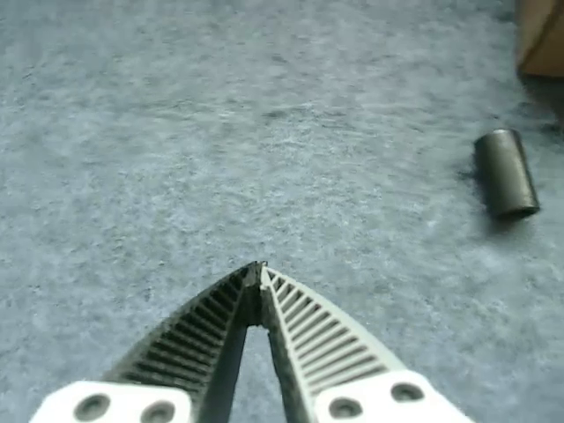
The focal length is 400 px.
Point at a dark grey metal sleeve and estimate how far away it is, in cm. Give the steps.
Pixel: (506, 180)
Edges: (492, 132), (517, 218)
Size in the image = √((517 - 492)² + (218 - 132)²) = 90 px
Real size ≈ 3.7 cm
Distance = focal length · real size / size in the image = 400 · 3.7 / 90 = 16.4 cm
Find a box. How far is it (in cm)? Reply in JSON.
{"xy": [541, 17], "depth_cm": 16.0}
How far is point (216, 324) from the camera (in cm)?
10.3
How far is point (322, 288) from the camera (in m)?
0.168
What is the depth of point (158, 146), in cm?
20.2
